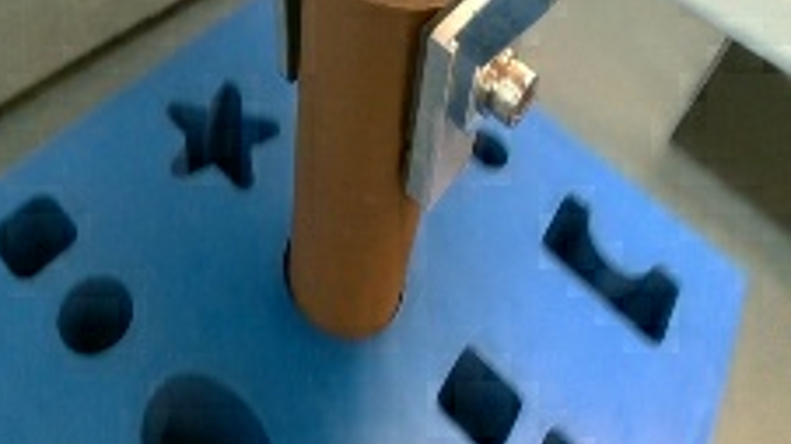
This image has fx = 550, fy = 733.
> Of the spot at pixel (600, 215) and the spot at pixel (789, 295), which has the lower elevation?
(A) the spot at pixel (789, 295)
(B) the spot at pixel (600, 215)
A
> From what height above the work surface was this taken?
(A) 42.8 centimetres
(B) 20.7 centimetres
B
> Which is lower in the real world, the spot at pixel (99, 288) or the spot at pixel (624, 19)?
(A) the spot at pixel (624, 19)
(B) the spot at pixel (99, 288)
A
